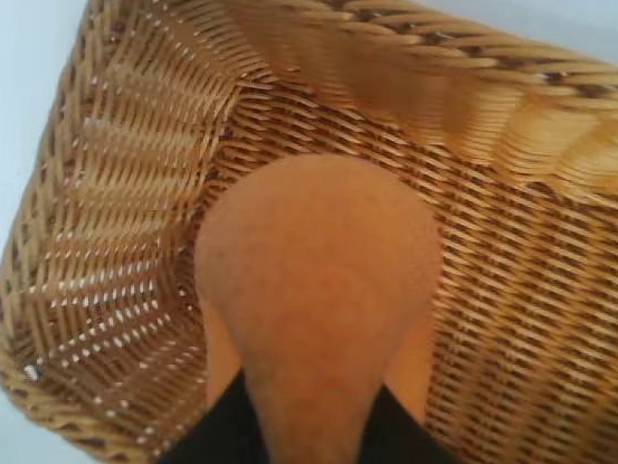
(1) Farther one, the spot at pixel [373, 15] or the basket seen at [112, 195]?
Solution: basket seen at [112, 195]
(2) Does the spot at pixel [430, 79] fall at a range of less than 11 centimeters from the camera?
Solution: No
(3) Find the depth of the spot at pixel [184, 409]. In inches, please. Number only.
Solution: 9.0
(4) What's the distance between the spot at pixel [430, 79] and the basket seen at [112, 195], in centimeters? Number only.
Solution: 13.9
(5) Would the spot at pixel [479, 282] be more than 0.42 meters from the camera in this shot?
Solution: No
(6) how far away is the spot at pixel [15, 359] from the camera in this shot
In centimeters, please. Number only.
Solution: 21.9
